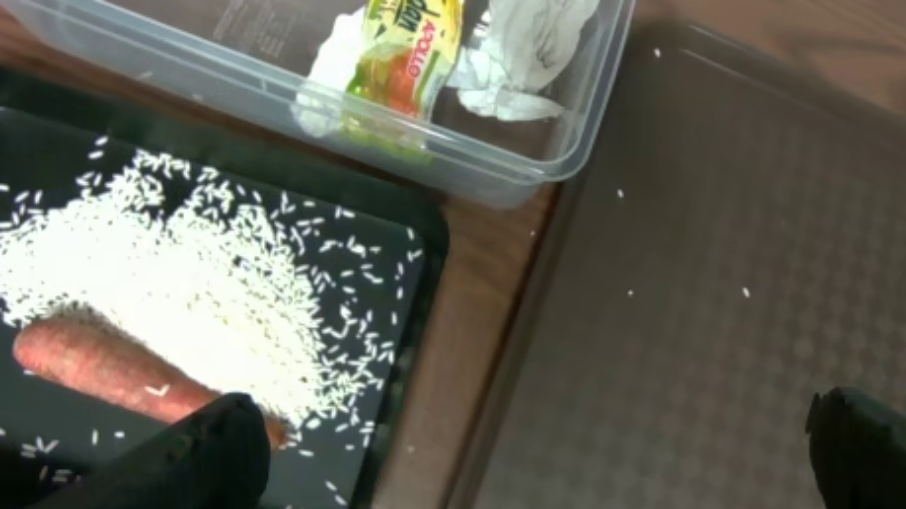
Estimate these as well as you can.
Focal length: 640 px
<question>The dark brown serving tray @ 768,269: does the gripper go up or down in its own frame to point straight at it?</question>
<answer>Down.</answer>
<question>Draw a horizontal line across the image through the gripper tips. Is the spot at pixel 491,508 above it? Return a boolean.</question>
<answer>False.</answer>
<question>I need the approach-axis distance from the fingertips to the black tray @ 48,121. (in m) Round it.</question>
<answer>Approximately 0.26 metres.</answer>
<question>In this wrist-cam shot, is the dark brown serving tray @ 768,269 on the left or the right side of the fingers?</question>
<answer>Right.</answer>
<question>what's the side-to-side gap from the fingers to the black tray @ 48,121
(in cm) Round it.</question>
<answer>Left: 26 centimetres.</answer>
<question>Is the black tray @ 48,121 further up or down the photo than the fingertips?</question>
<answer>Up.</answer>
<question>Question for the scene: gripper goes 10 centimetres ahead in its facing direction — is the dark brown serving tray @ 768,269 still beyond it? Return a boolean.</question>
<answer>True</answer>
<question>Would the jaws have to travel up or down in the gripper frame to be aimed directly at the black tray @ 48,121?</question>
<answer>Down.</answer>
